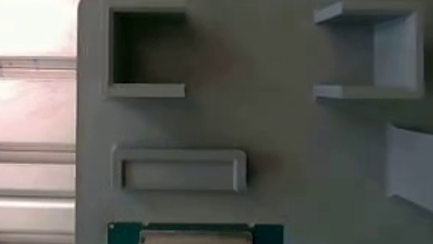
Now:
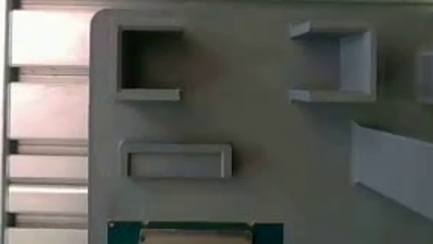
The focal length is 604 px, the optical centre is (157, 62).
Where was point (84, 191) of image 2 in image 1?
[70, 206]
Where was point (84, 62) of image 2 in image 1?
[70, 53]
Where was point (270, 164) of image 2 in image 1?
[290, 173]
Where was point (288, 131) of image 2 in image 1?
[311, 133]
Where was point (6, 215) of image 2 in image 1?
out of view
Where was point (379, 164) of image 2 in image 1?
[425, 174]
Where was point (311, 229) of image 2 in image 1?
out of view
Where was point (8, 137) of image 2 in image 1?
out of view
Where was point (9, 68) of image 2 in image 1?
out of view
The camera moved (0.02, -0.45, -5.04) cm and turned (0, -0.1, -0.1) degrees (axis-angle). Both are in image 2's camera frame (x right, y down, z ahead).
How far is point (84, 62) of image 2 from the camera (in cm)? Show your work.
Match in image 1: (70, 53)
Lens distortion: small
Without the rotation = (70, 53) rotated by (0, 0.1, 0.1) degrees = (71, 53)
Parallax in x = 71 - 84 = -13 px
Pixels from centre = 71 - 157 = -86 px
Depth = (focal length * move right - pixels from centre * move ahead) / parallax = (604 * 0.02 - (-86) * (-5.04)) / (-13) = (12.08 - 433.44) / (-13) = -421.36 / (-13) = 32.4 cm
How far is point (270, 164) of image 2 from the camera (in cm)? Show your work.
Match in image 1: (290, 173)
Lens distortion: small
Without the rotation = (290, 173) rotated by (0, 0.1, 0.1) degrees = (291, 173)
Parallax in x = 291 - 270 = 21 px
Pixels from centre = 291 - 157 = 134 px
Depth = (focal length * move right - pixels from centre * move ahead) / parallax = (604 * 0.02 - 134 * (-5.04)) / 21 = (12.08 - (-675.36)) / 21 = 687.44 / 21 = 32.7 cm
